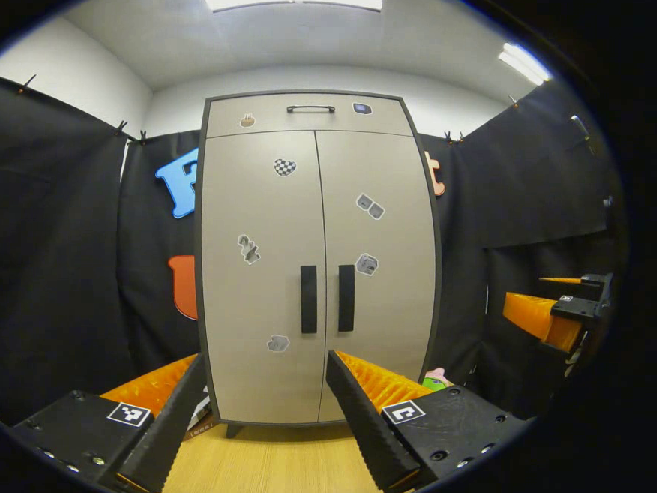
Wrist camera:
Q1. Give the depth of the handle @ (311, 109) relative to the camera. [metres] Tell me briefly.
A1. The depth of the handle @ (311, 109) is 0.524 metres.

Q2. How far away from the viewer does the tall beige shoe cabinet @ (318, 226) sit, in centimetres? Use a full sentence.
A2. Seen from the camera, the tall beige shoe cabinet @ (318, 226) lies at a depth of 50.6 centimetres.

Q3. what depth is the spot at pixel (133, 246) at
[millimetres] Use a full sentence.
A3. The spot at pixel (133, 246) has a depth from the camera of 867 millimetres.

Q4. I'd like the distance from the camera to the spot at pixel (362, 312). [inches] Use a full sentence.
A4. The estimated depth of the spot at pixel (362, 312) from the camera is 20.0 inches.

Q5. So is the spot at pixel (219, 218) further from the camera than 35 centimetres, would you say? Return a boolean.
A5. True

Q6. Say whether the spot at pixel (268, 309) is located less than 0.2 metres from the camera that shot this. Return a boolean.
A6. False

